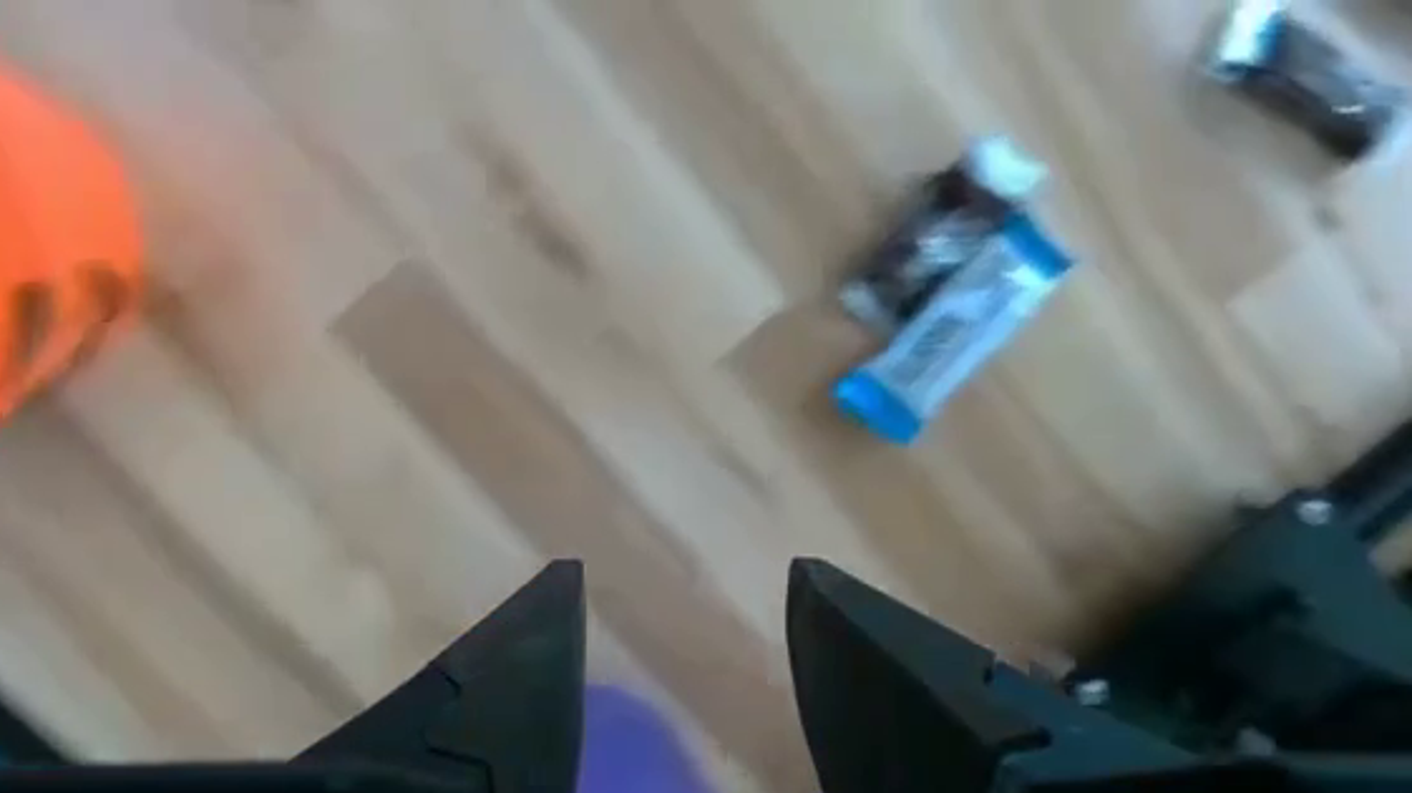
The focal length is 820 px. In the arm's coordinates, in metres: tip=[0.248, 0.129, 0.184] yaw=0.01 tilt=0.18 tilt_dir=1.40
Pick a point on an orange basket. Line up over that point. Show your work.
Orange basket: pixel (33, 242)
Where the gripper would land: (633, 407)
Offset right in the image ≈ -0.149 m
Offset up in the image ≈ 0.052 m
Image right, in the arm's axes = (cos(yaw), sin(yaw)) = (cos(0.01), sin(0.01)) = (1.000, 0.010)
Image up, in the arm's axes = (-sin(yaw), cos(yaw)) = (-0.010, 1.000)
Move = offset right · image right + offset up · image up = -0.149 · (1.000, 0.010) + 0.052 · (-0.010, 1.000) = (-0.150, 0.051) m
Target = tip + move = (0.248, 0.129) + (-0.150, 0.051) = (0.098, 0.180) m
Distance to move = √((-0.150)² + 0.051²) = 0.158 m
Lined up to begin with (within 0.02 m)? 0.158 ≥ 0.02, so no
